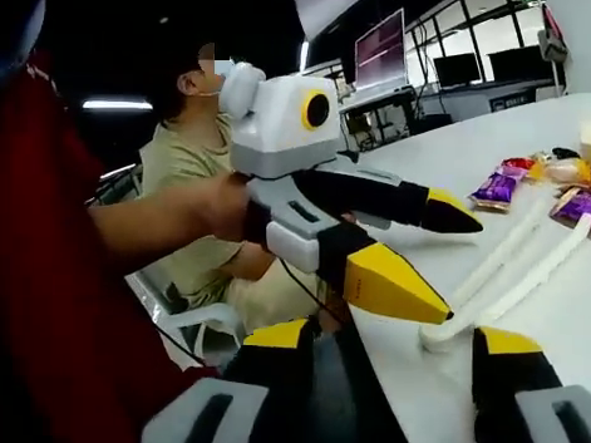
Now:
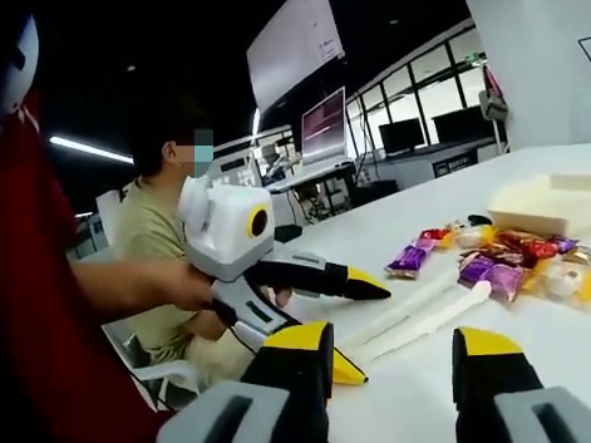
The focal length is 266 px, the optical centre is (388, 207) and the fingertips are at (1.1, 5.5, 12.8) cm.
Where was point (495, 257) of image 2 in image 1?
out of view
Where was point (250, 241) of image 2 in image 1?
[304, 132]
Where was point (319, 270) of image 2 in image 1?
[393, 187]
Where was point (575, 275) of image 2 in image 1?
out of view
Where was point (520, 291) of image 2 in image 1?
out of view
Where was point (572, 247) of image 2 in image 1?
out of view
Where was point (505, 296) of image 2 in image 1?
out of view
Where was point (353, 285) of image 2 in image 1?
[435, 210]
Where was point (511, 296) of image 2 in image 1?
out of view
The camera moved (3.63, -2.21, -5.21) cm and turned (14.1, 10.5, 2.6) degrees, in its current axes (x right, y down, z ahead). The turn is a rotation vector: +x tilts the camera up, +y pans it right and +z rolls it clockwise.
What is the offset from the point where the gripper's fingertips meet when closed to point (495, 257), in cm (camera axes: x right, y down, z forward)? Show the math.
In image 1: out of view, so can't triangulate
Estimated depth ≈ 24.6 cm
Right of the camera ≈ 10.6 cm
Down from the camera ≈ 5.0 cm
Offset = (right, down, depth) - fingertips = (10.6, 5.0, 24.6) - (1.1, 5.5, 12.8) = (9.5, -0.5, 11.8) cm
Would closing now pinch that exact spot? no
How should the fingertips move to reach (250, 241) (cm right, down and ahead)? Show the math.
In image 1: (304, 132)
Lens distortion: too large to triangulate
Estimated depth ≈ 19.1 cm
Right of the camera ≈ -11.1 cm
Down from the camera ≈ 2.7 cm
Offset = (right, down, depth) - fingertips = (-11.1, 2.7, 19.1) - (1.1, 5.5, 12.8) = (-12.2, -2.8, 6.3) cm
Would closing now pinch that exact spot? no
